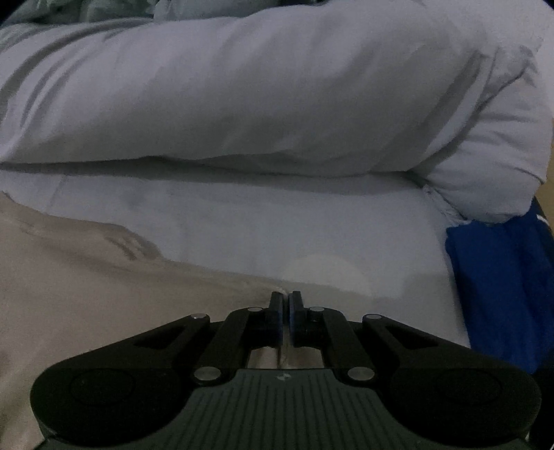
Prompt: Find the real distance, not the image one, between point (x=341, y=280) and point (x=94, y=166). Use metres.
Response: ~0.259 metres

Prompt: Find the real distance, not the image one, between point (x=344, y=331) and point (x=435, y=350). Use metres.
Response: ~0.033 metres

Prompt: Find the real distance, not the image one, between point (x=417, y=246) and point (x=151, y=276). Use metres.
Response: ~0.282 metres

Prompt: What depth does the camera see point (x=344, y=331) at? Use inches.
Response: Close to 3.3 inches.

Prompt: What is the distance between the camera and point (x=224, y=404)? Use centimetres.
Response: It's about 4.7 centimetres away.

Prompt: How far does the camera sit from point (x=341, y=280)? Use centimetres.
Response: Approximately 21.5 centimetres.

